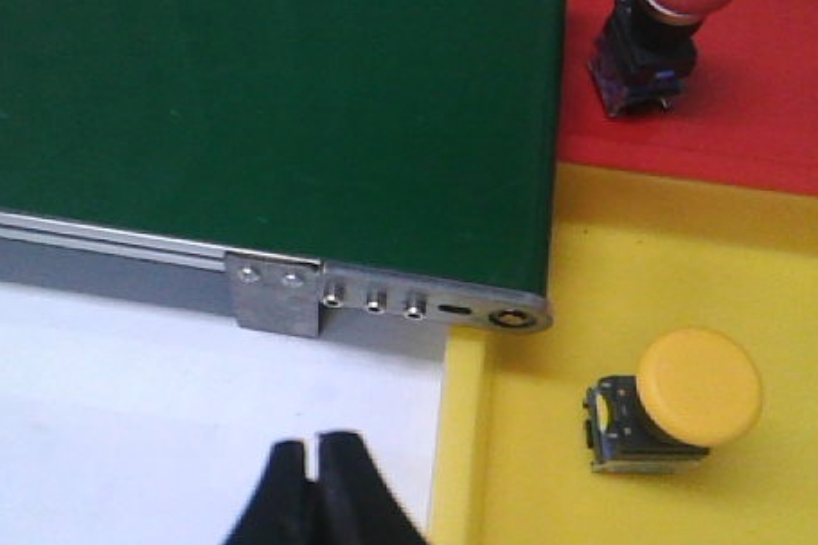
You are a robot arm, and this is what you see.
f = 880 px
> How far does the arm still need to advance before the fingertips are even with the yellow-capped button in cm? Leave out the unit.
15
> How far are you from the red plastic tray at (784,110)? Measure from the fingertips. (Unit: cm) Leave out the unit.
37
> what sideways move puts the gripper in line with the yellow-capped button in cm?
right: 12
